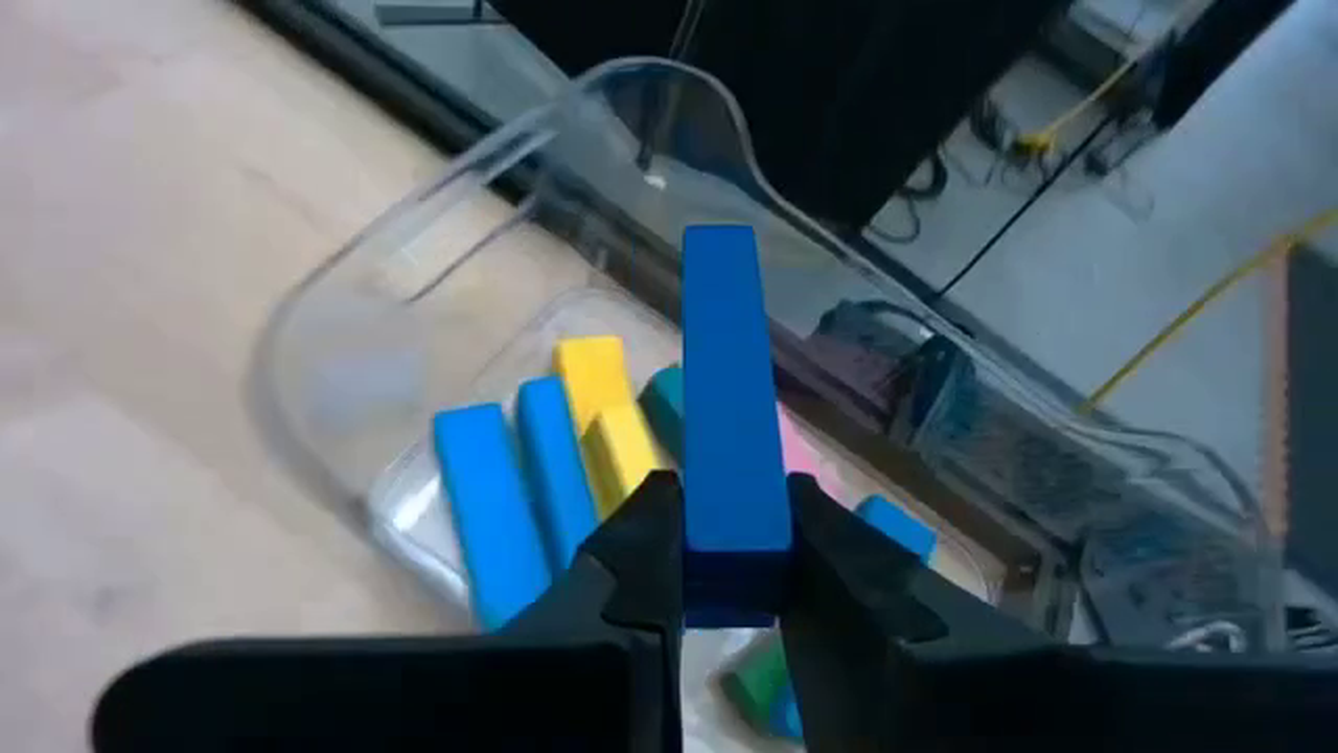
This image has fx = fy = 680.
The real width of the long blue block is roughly 13 mm.
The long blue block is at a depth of 104 mm.
